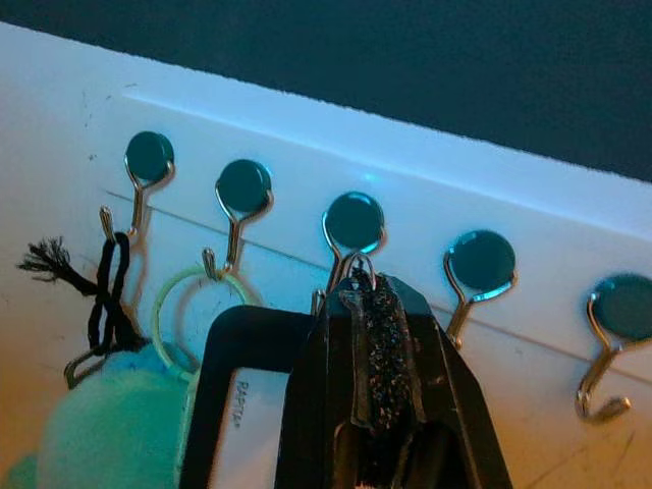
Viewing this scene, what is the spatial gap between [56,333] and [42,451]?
0.185ft

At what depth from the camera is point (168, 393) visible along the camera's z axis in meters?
0.135

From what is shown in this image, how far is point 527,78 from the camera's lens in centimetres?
12.7

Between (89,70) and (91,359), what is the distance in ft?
0.394

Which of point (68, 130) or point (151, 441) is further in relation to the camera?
point (68, 130)

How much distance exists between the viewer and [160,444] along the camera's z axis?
0.414ft

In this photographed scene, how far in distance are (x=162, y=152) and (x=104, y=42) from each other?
0.059 metres

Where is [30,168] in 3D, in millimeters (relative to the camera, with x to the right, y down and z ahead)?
(-129, -29, 179)

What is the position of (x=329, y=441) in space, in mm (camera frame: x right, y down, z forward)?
(1, 31, 62)

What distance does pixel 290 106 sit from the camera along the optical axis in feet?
0.482

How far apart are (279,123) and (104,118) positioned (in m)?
0.077

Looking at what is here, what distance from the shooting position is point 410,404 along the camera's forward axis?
0.068 m

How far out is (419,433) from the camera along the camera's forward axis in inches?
2.63

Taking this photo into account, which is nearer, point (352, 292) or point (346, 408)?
point (346, 408)

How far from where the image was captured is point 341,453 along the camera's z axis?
2.43 inches

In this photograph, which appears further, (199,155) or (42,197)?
(42,197)

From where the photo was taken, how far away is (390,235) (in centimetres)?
13.5

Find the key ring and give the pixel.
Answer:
(359, 269)
